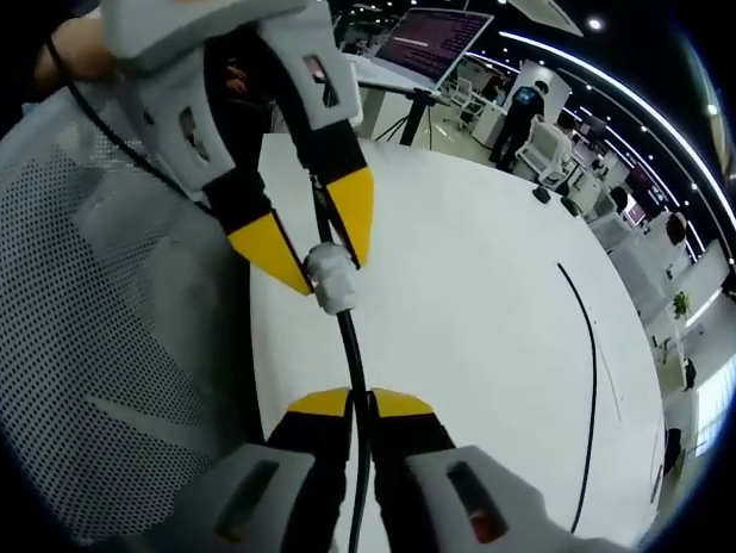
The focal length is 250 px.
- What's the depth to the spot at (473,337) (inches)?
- 10.2 in
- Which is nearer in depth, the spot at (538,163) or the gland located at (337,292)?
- The gland located at (337,292)
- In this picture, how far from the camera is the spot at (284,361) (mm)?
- 192 mm
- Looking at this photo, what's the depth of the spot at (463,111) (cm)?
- 384.8 cm
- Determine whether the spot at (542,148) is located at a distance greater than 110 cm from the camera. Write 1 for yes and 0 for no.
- 1
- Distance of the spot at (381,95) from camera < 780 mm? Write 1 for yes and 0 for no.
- 0
